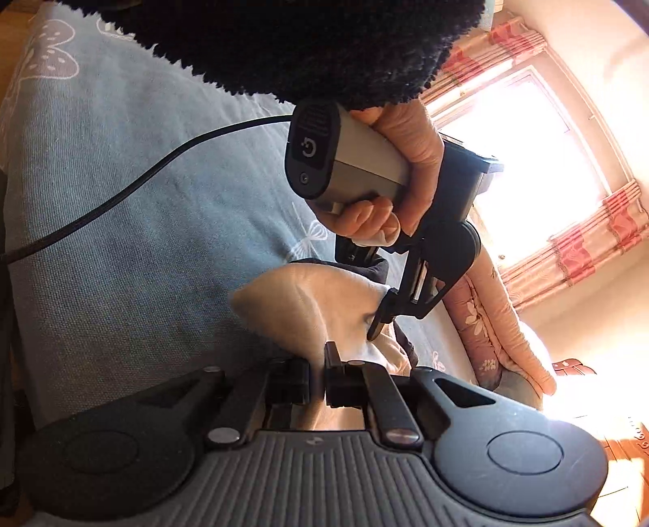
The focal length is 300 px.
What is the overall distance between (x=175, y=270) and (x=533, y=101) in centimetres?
321.6

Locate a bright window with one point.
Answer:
[519,162]

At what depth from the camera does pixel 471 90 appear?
200.1cm

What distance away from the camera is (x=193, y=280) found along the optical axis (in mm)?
177

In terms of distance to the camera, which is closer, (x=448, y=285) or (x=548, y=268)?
(x=448, y=285)

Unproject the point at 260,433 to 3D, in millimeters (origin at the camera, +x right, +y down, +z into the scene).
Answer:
(-12, 34, 59)

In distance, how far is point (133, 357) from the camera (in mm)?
124

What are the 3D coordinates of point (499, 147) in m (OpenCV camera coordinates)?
(1.658, -1.173, 2.152)

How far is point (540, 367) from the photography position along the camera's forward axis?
0.850 m

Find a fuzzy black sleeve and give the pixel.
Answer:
(284, 41)

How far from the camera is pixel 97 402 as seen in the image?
99 millimetres

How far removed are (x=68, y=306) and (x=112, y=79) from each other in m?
0.213

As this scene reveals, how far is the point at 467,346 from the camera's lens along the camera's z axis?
93.1 centimetres

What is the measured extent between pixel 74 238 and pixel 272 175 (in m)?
0.245

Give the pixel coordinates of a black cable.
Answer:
(122, 195)

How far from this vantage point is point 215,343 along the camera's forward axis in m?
0.169

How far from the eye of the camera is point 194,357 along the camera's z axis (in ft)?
0.501

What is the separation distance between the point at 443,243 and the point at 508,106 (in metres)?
2.949

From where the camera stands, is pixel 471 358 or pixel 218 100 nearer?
pixel 218 100

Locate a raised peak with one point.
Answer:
(300,304)

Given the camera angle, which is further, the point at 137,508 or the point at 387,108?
the point at 387,108
